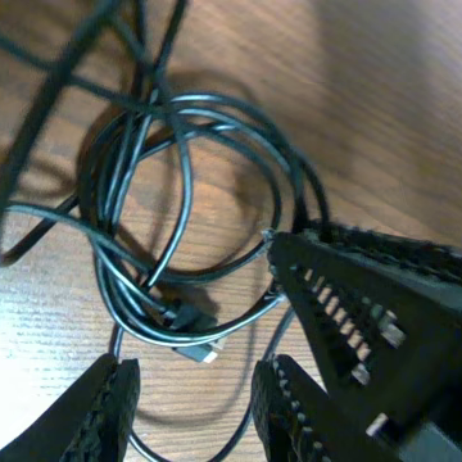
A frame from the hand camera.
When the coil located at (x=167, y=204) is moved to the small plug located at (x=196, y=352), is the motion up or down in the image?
Down.

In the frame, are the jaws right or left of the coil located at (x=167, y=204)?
Right.

